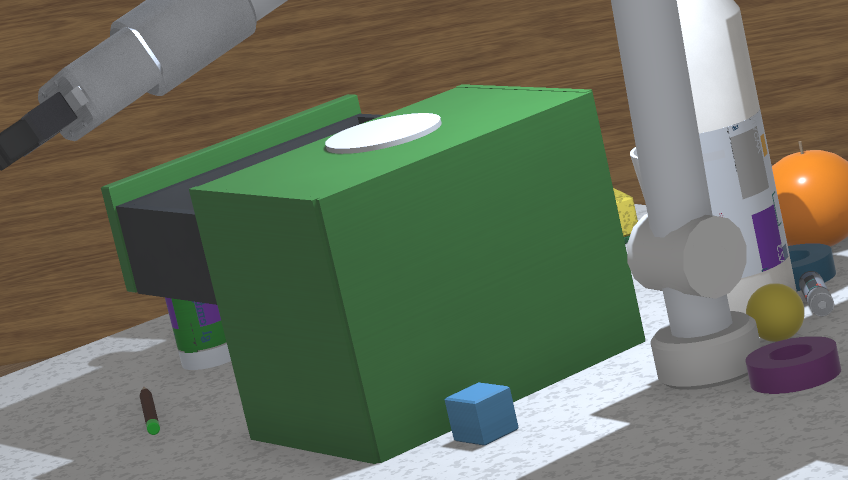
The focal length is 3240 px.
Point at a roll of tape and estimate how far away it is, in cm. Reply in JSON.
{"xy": [793, 365], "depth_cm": 225.2}
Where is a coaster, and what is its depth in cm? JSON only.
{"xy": [383, 133], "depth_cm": 240.6}
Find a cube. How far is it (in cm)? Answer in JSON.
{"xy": [481, 413], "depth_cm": 228.9}
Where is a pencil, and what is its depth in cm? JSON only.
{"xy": [149, 411], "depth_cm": 253.4}
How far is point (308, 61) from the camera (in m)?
5.92
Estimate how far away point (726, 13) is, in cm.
238.2
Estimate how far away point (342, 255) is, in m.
2.28
